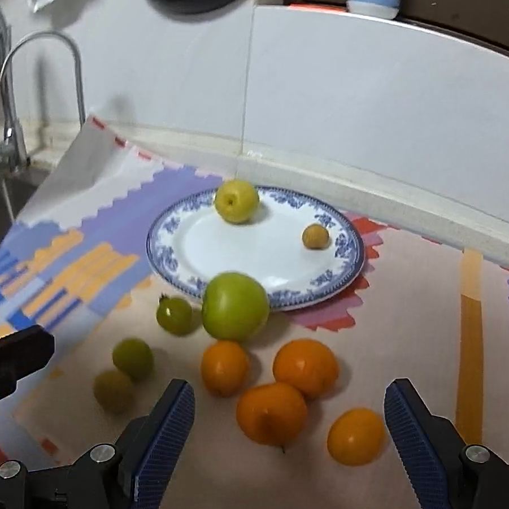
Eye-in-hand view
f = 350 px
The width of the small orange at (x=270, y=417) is 4 centimetres.
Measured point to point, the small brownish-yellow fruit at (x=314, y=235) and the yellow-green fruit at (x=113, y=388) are 24 centimetres apart.
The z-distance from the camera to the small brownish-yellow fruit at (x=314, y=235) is 35 centimetres.
